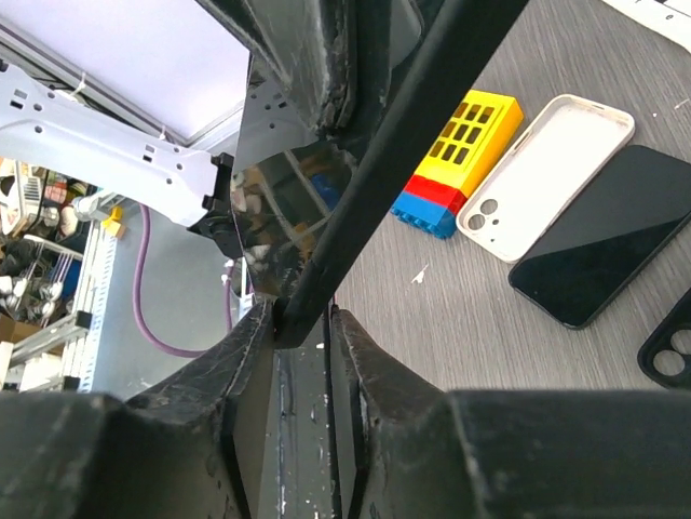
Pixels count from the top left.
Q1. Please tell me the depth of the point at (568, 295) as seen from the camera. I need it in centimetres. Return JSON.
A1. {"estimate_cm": 36.9}

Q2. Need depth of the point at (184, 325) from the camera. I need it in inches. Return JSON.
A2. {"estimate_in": 25.2}

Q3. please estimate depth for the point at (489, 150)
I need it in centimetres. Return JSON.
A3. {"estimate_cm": 43.6}

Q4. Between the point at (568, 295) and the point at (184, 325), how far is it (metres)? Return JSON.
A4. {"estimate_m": 0.485}

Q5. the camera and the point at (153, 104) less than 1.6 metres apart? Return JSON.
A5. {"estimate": true}

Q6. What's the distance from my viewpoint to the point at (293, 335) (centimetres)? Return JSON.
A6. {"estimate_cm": 13.7}

